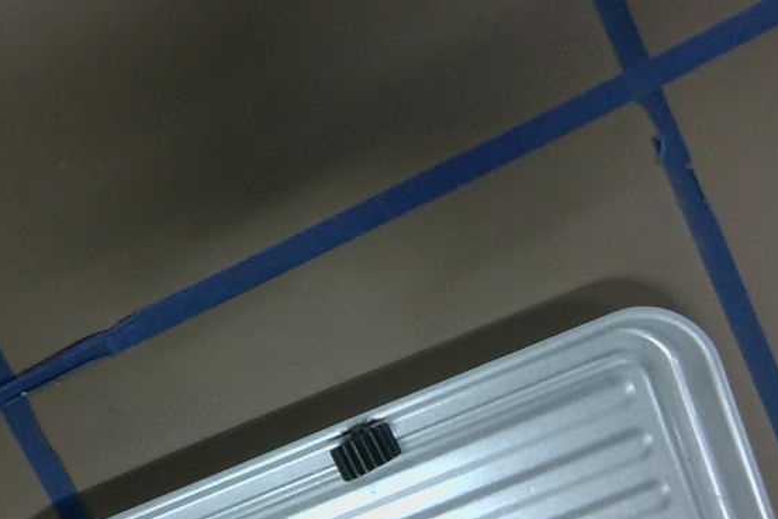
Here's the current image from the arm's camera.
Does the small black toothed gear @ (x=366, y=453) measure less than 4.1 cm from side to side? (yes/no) Yes
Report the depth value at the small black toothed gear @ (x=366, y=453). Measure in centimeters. I'd say 21.7 cm.
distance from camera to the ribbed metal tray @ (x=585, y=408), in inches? Its depth is about 8.8 in.
